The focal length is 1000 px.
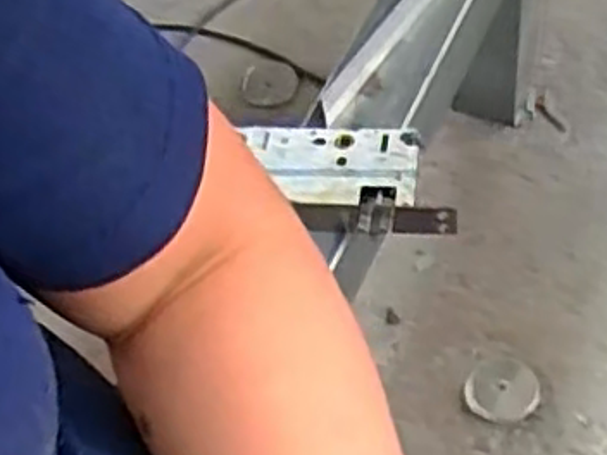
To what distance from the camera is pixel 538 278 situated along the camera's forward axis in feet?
3.514

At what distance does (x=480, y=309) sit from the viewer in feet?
3.471

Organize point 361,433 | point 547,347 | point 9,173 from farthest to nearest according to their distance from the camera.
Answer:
1. point 547,347
2. point 361,433
3. point 9,173

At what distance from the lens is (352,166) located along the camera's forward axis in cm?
74.9

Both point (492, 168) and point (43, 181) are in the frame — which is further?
point (492, 168)

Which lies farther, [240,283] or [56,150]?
[240,283]

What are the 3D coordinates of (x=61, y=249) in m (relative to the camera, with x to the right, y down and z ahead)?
(-0.074, 0.007, 0.310)

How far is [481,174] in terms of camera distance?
1177 mm

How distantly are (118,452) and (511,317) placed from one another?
0.732 meters

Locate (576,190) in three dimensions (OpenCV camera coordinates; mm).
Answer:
(311, -42, 1117)

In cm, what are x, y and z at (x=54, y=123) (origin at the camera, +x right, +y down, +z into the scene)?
(-7.3, -3.1, 29.5)

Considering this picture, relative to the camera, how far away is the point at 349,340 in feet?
1.196

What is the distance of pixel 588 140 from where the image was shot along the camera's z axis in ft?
3.740

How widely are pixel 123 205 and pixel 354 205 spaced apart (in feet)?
1.366

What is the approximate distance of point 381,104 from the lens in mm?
802

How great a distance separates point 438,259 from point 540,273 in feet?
0.369

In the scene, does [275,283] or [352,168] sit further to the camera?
[352,168]

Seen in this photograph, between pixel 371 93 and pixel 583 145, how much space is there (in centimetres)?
42.2

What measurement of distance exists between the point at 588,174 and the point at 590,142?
44mm

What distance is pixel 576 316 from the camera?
1.033 m

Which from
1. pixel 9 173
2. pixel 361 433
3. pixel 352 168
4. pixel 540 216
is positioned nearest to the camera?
pixel 9 173

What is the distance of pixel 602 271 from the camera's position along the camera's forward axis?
1059 mm

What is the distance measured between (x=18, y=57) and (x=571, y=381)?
0.810 metres
